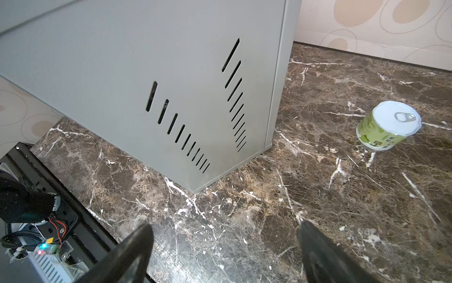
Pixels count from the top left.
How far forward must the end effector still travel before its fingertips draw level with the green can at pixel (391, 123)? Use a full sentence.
The fingertips would draw level with the green can at pixel (391, 123) after a forward move of 21.8 cm.
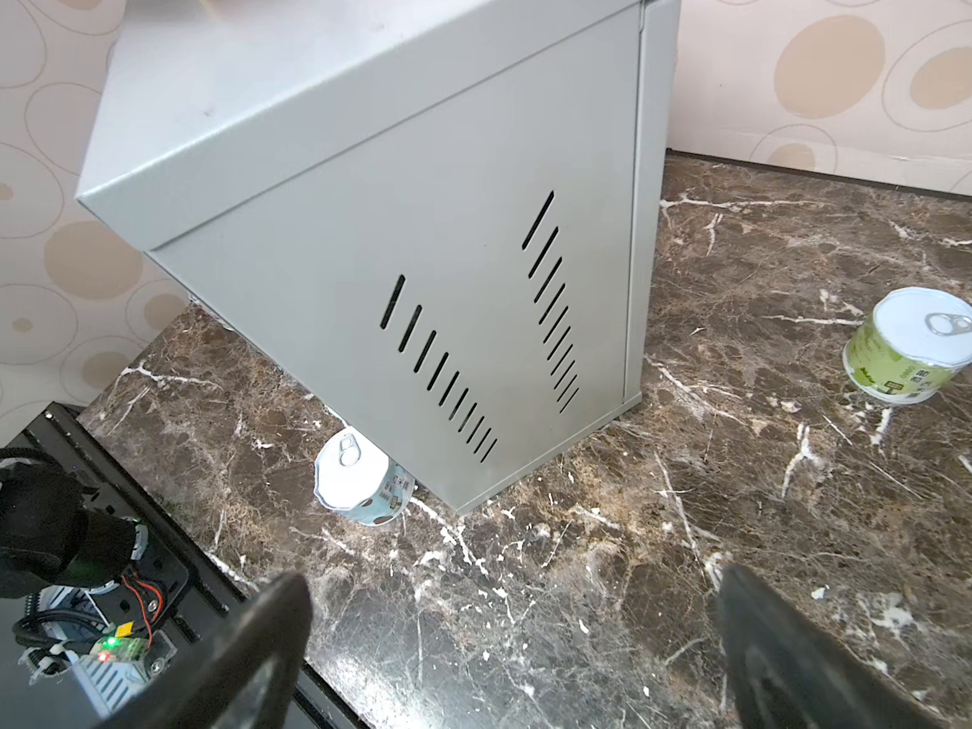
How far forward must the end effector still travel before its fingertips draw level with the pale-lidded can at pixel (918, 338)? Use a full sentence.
The fingertips would draw level with the pale-lidded can at pixel (918, 338) after a forward move of 24.3 cm.
